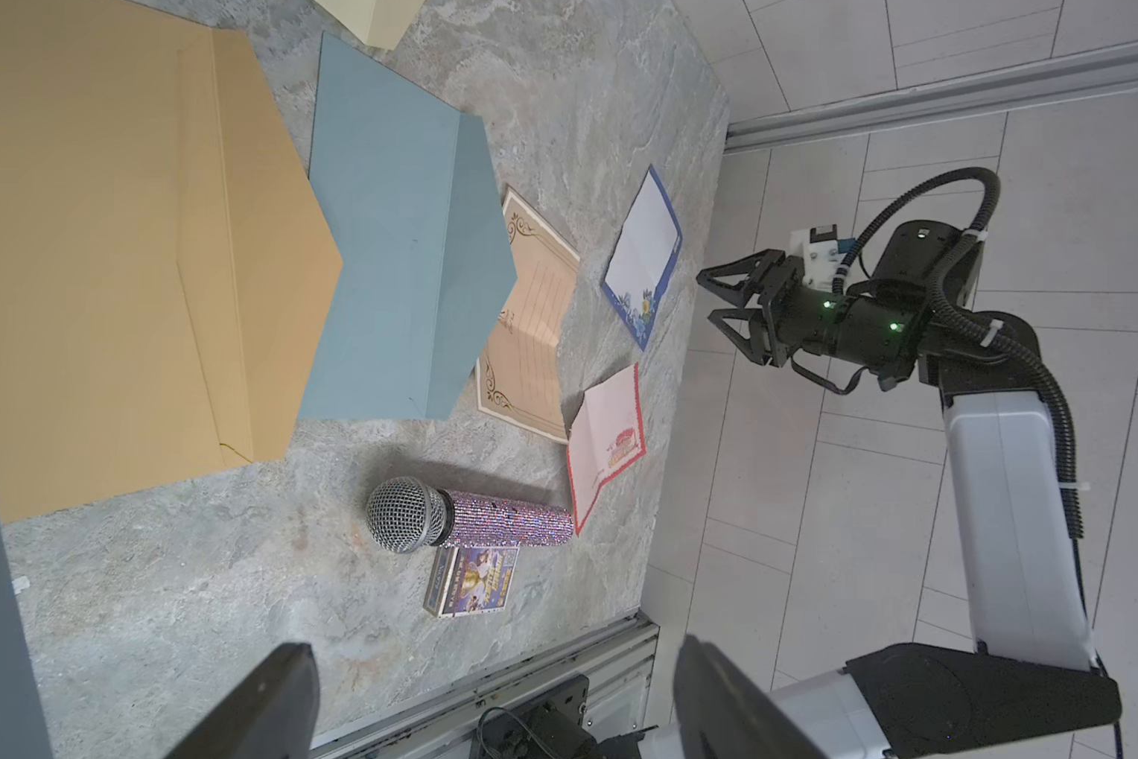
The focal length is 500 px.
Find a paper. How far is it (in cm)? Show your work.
Location: (516, 371)
Edge pixels: (520, 426), (535, 212)
Span in pixels = √((535 − 520)² + (426 − 212)²) = 215 px
True span ≈ 18.0 cm
Depth = focal length × true span ÷ span in pixels = 500 × 18.0 ÷ 215 = 41.9 cm
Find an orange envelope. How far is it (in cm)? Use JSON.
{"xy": [144, 259], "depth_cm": 24.6}
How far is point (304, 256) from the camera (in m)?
0.289
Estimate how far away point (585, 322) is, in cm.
53.1
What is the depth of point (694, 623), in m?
0.746
